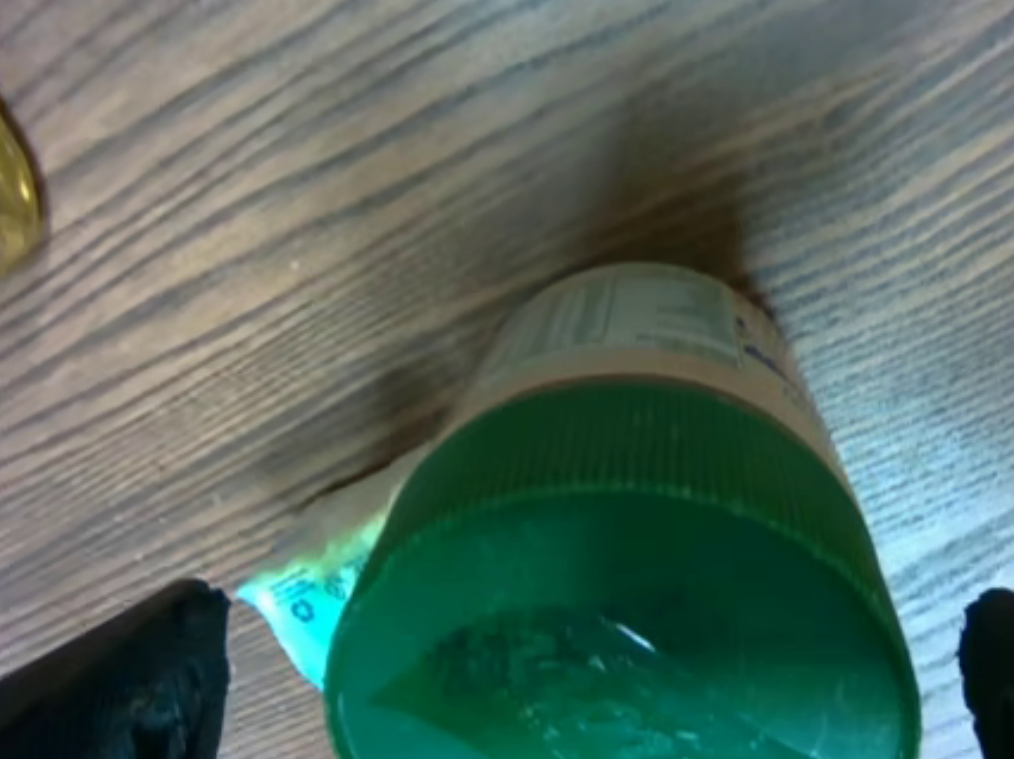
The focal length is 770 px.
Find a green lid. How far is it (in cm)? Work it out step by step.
Pixel: (622, 615)
Opposite edges: (365, 575), (879, 575)
Size in pixels = 879 - 365 = 514 px
Actual size ≈ 5.4 cm
Depth = focal length * actual size / size in pixels = 770 * 5.4 / 514 = 8.1 cm
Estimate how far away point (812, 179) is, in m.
0.14
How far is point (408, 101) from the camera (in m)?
0.14
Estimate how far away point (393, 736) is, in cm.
8.4
